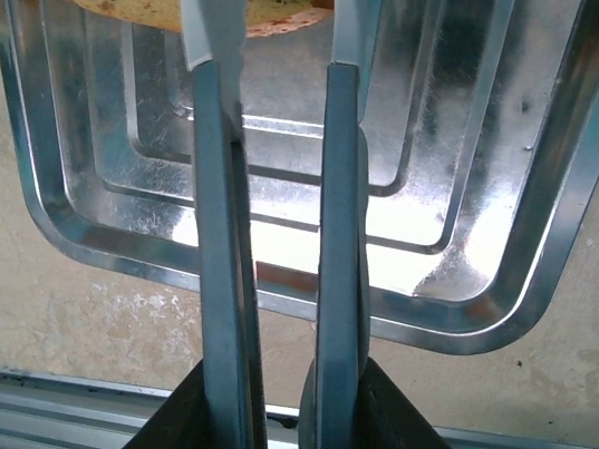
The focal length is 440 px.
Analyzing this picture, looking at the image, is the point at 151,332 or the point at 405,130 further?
the point at 151,332

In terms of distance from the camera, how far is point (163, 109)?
0.200 m

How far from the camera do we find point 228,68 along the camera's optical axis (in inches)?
3.66

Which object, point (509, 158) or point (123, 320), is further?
point (123, 320)

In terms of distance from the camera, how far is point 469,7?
154mm

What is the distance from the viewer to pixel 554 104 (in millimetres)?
157

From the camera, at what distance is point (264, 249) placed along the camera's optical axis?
213 millimetres

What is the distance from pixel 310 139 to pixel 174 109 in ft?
0.214

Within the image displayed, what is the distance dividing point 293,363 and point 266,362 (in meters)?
0.016

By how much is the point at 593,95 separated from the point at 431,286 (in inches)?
3.70

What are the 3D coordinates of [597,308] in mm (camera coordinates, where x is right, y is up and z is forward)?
(121, -34, 182)

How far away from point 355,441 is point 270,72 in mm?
147

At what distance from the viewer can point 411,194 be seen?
184 millimetres

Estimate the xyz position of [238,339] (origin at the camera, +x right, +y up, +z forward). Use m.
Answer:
(-0.011, -0.020, 0.077)

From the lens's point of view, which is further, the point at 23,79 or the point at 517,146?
the point at 23,79

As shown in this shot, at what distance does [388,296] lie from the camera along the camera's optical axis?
7.99 inches

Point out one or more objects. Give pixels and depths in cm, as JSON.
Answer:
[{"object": "tray", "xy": [481, 186], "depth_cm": 17.5}]

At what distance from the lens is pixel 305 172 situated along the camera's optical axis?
0.632 feet
